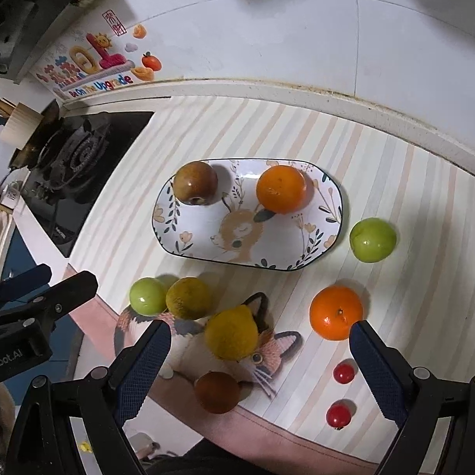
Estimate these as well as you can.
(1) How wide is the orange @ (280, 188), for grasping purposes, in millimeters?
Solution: 62 mm
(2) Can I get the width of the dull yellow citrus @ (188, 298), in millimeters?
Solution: 60 mm, roughly.
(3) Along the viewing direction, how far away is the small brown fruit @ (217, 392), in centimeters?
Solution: It's 24.3 cm away.
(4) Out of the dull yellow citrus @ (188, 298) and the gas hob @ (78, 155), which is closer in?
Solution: Should be the dull yellow citrus.
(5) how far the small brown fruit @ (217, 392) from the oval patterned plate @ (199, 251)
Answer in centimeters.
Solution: About 18.5 cm, straight-line.
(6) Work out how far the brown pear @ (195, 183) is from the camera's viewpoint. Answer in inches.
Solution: It's roughly 11.9 in from the lens.
